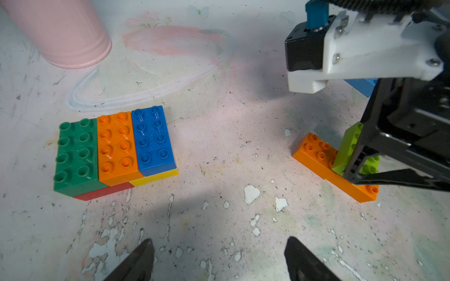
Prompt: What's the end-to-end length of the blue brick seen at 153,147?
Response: 6.5 cm

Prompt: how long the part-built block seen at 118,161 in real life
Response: 6.4 cm

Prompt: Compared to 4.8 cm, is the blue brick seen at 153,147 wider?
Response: no

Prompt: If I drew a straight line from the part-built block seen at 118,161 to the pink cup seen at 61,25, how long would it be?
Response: 18.1 cm

